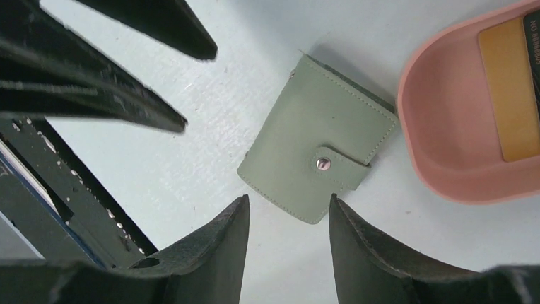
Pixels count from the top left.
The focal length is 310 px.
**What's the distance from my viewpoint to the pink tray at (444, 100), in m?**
0.199 m

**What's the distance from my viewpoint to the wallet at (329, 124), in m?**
0.207 m

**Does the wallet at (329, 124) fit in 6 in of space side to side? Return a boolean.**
true

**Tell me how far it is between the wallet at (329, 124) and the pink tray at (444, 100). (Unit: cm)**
7.6 cm

